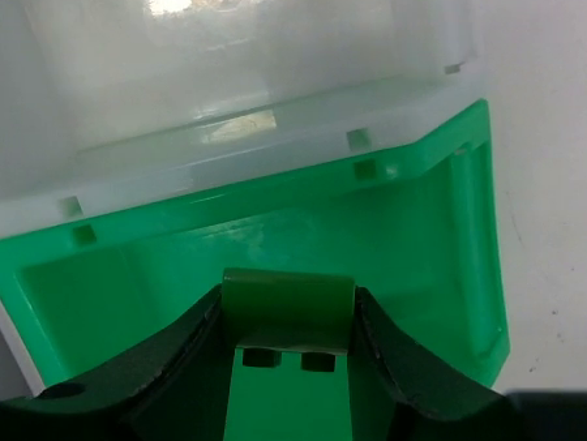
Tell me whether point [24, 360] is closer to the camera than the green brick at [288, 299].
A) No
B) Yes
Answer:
A
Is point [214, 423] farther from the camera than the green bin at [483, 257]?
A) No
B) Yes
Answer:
A
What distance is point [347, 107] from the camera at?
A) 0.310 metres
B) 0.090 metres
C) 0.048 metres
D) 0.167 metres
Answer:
D
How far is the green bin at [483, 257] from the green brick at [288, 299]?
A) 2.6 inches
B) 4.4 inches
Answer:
B
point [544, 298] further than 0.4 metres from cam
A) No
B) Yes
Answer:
A
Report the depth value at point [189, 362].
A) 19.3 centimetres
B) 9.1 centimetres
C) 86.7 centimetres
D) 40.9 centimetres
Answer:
B
